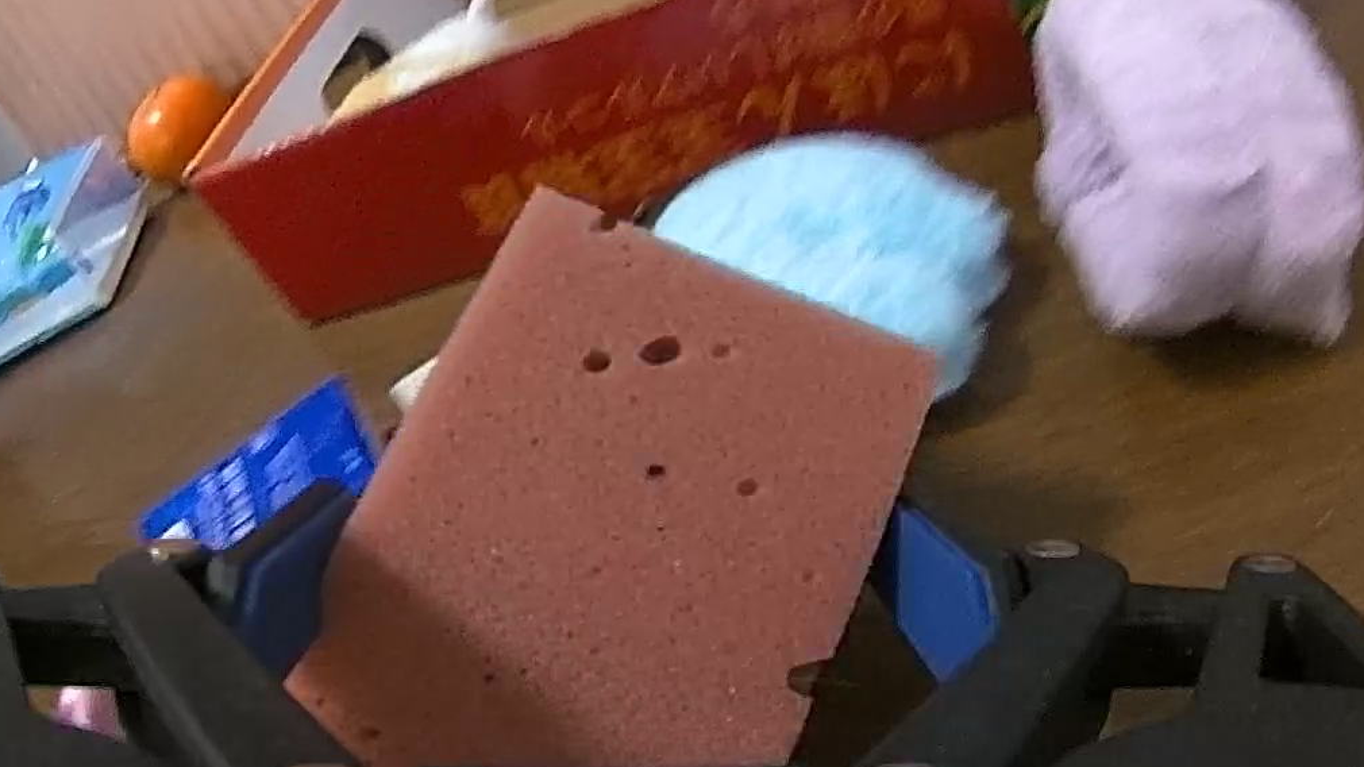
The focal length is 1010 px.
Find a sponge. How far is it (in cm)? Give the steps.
Pixel: (627, 503)
Edges: (383, 454), (834, 648)
Size in pixels = sqrt((834 - 383)**2 + (648 - 454)**2) = 491 px
Physical size ~ 6.1 cm
Distance = focal length * physical size / size in pixels = 1010 * 6.1 / 491 = 12.5 cm
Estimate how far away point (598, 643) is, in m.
0.12
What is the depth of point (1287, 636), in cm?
7.5
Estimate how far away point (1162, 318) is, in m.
0.17
